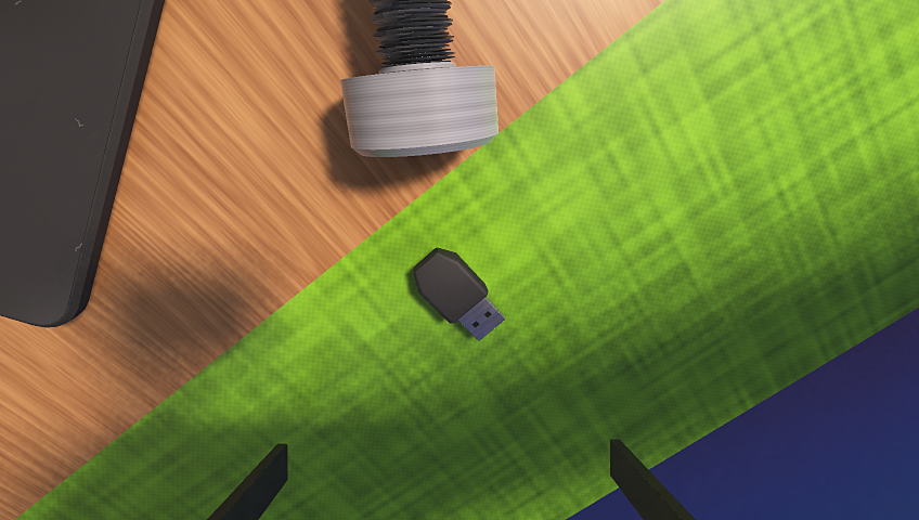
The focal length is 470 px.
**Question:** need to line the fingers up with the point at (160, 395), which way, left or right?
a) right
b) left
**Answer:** b

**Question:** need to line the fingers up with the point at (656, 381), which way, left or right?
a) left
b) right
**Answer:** b

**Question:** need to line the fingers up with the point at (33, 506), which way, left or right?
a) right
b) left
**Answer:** b

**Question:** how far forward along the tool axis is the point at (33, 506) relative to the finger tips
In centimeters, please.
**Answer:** 1.7 cm

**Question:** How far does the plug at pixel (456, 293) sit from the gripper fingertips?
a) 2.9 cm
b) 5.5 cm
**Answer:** b

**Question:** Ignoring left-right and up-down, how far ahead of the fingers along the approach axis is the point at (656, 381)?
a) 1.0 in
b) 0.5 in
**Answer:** a

